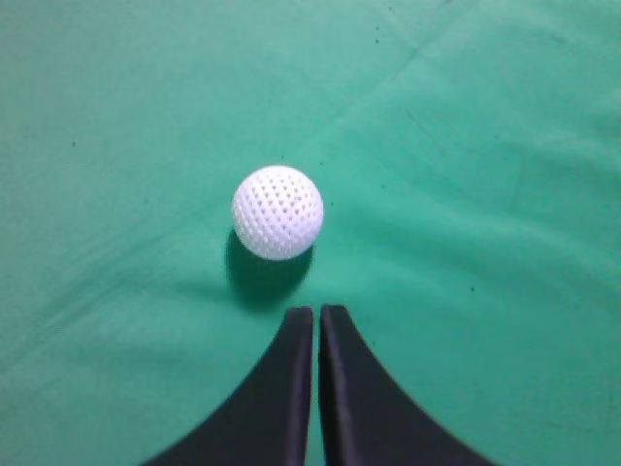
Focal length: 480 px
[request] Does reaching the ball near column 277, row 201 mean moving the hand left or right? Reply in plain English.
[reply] Left, no doubt.
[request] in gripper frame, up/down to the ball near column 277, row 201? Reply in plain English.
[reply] Go 1.0 cm up.
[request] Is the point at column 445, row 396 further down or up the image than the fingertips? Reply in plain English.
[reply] The point at column 445, row 396 is further down in the image.
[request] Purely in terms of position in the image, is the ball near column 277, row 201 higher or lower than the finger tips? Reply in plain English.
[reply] The ball near column 277, row 201 is higher in the image.
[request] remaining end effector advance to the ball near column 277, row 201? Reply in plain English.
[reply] Approximately 7.9 cm.
